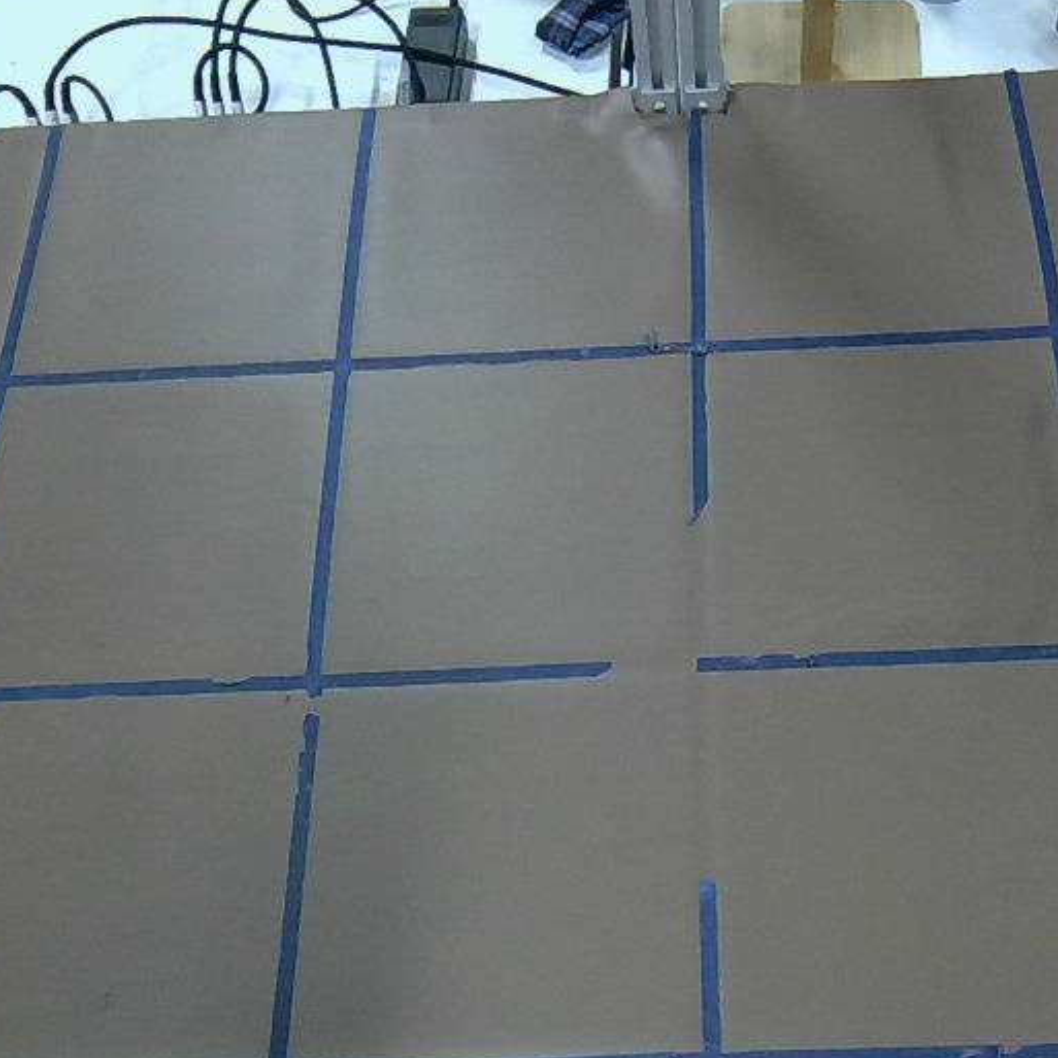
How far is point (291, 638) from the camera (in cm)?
90.9
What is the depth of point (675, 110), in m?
1.051
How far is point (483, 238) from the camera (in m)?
1.034
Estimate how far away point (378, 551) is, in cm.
93.3
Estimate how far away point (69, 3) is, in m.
1.276
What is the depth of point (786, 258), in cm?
100.6
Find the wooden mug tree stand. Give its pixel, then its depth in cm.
(819, 36), 114.1 cm
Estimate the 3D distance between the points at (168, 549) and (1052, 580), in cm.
56.8
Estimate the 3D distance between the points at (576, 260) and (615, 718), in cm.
35.5
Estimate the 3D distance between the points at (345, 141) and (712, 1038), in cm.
72.3
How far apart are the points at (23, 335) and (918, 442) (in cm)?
63.5
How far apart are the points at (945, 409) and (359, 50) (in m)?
0.629
